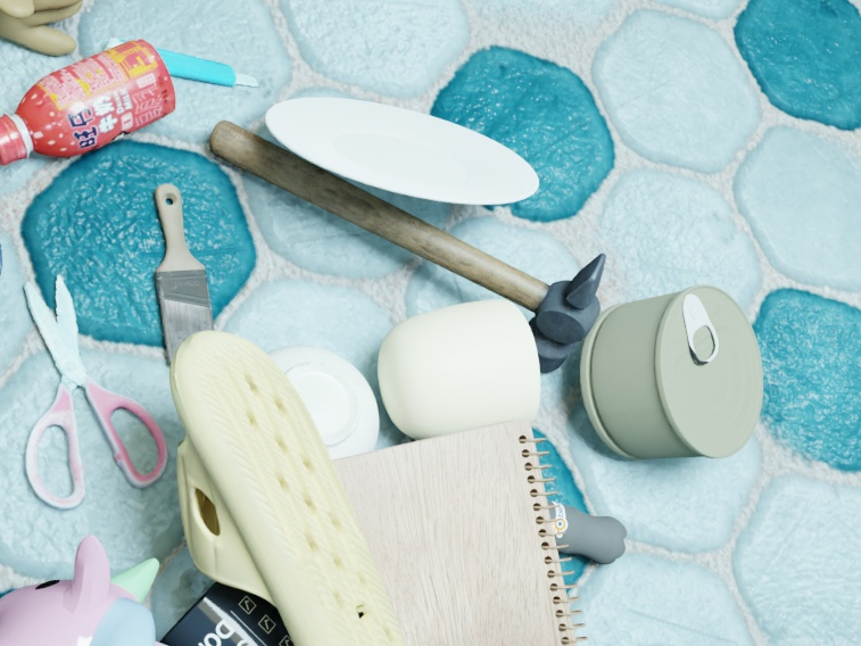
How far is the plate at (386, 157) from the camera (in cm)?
78.2
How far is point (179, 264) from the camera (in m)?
0.761
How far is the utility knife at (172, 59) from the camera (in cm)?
82.1
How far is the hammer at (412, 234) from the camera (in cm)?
78.5
